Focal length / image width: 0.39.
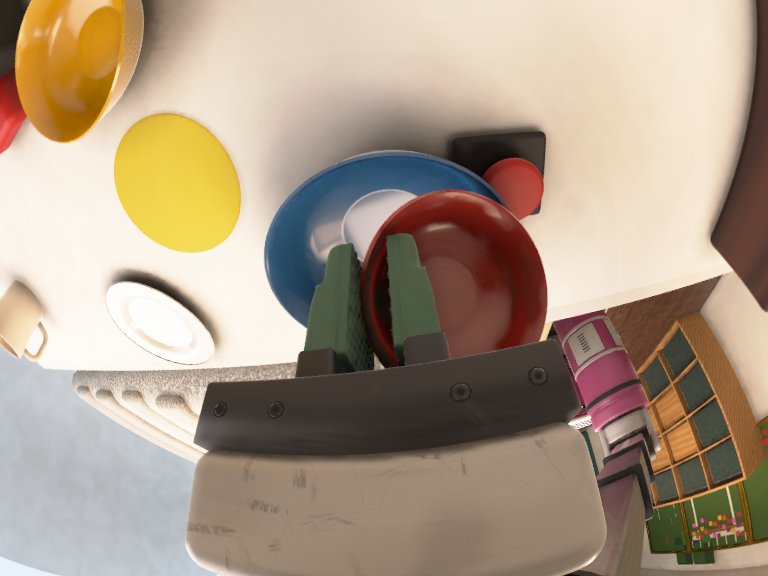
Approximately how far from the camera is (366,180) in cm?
17.3

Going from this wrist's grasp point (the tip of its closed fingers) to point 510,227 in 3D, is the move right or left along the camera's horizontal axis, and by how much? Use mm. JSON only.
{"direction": "right", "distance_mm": 63}

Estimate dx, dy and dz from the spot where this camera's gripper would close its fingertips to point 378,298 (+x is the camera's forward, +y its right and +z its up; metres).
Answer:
(0.003, 0.000, -0.011)

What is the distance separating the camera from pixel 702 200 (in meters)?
0.179

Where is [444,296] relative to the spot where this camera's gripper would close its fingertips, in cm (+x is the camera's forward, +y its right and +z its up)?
(1.7, 3.2, -1.1)

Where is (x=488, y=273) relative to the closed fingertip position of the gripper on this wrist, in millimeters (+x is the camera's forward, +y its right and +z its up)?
(20, 57, 1)

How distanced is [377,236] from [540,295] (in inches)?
3.33

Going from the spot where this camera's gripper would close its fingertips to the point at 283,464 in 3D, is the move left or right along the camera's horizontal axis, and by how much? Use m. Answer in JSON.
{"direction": "left", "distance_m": 0.020}

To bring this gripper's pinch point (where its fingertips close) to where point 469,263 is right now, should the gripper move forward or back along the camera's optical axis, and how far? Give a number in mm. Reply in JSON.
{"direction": "forward", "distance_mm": 20}

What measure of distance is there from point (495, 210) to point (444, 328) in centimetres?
6.3

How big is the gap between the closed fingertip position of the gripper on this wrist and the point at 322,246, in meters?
0.087

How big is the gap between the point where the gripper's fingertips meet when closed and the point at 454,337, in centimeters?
5.2

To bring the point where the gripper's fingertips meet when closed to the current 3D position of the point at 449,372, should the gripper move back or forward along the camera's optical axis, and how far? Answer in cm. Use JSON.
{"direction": "back", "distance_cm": 6.7}

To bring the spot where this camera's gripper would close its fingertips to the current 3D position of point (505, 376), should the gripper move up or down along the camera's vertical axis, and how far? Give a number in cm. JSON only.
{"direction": "down", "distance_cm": 2.6}

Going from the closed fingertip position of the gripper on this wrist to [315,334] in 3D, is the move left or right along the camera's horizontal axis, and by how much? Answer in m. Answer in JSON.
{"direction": "left", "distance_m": 0.018}

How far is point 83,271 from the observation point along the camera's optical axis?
0.220 metres

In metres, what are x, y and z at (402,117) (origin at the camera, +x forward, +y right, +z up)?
(0.156, 0.011, 0.100)

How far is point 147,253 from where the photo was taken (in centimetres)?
21.3

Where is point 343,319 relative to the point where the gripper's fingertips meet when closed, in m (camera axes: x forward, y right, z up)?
(-0.040, -0.010, -0.016)

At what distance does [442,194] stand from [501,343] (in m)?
0.079
